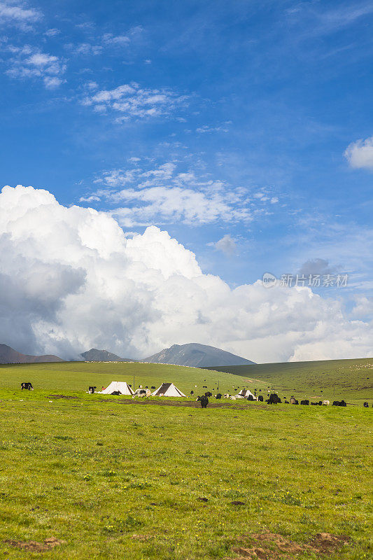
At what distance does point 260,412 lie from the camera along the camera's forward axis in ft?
226

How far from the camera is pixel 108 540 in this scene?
12.9m

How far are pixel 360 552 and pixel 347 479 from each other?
428 inches

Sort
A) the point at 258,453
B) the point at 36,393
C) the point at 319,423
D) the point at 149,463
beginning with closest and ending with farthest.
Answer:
the point at 149,463 < the point at 258,453 < the point at 319,423 < the point at 36,393

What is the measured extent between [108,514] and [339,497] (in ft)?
38.3

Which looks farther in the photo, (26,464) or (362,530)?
(26,464)

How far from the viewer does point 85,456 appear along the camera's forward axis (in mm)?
23625

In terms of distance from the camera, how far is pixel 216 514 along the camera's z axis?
51.8 feet

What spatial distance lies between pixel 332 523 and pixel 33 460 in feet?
52.1

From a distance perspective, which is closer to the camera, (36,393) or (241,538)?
(241,538)

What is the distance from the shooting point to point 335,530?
48.5 ft

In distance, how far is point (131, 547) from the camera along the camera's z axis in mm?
12453

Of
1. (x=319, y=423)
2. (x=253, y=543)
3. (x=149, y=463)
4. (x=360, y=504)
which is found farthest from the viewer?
(x=319, y=423)

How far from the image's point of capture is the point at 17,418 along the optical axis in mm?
38625

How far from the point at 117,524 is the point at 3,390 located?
73.5 m

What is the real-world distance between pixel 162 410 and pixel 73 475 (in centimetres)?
4698

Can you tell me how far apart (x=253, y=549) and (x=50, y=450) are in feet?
52.4

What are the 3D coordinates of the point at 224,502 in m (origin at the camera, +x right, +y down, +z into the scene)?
(1.78, 10.29, 17.33)

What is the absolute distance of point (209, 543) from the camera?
42.7ft

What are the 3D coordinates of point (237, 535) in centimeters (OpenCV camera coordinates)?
(190, 947, 1390)

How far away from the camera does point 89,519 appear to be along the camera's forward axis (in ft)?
47.0

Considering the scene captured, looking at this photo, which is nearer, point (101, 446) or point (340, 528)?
point (340, 528)

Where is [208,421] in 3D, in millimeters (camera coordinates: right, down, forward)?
(2893, 18901, 49906)
